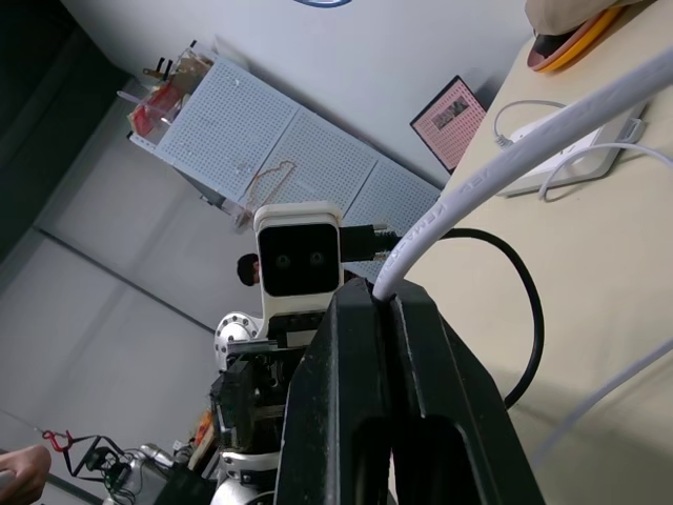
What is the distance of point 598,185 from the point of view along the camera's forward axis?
365mm

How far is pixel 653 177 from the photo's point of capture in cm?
31.2

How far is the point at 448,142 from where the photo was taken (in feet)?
4.562

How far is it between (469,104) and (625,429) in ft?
3.657

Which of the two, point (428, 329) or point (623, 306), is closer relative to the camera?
point (428, 329)

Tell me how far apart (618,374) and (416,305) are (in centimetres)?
23.6

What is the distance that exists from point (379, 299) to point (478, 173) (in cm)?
2.9

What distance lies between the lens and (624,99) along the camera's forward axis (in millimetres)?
58

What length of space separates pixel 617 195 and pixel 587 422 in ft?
0.637

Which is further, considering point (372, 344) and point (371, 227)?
point (371, 227)

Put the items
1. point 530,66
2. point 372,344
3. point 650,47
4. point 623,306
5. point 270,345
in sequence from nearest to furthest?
point 372,344 → point 270,345 → point 623,306 → point 650,47 → point 530,66

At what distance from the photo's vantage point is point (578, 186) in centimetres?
39.2

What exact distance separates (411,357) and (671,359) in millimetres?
235

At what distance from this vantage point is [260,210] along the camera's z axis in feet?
0.718

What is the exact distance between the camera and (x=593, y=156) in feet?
1.217

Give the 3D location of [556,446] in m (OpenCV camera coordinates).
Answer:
(0.138, 0.119, 0.251)

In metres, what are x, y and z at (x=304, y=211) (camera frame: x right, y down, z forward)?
(-0.014, -0.021, 0.212)

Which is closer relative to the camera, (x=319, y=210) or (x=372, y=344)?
(x=372, y=344)

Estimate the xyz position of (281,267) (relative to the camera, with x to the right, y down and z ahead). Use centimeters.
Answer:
(-2.6, 0.8, 21.7)

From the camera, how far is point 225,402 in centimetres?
17.0

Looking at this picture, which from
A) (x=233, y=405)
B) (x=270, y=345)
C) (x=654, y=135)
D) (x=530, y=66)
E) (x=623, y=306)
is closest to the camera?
(x=233, y=405)

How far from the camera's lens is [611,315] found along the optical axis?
0.270m

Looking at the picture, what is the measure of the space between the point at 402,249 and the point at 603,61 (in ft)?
1.943
